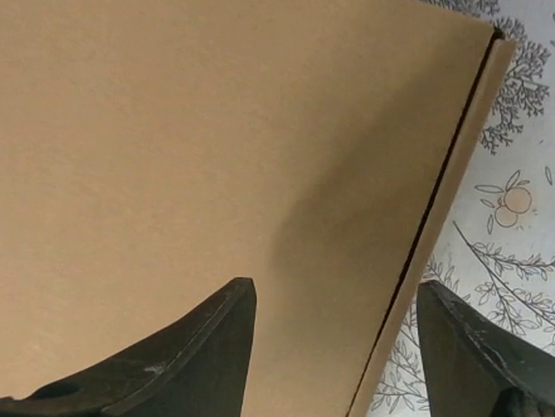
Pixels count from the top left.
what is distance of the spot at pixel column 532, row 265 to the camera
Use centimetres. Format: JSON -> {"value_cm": 19.8}
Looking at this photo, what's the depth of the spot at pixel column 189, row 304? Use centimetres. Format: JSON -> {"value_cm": 17.5}
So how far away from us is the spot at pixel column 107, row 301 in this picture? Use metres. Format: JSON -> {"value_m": 0.187}
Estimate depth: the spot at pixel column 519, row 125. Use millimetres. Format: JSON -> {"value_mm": 191}
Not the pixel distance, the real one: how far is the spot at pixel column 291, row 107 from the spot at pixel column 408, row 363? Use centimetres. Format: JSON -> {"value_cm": 12.7}
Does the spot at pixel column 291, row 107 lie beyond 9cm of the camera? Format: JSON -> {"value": true}
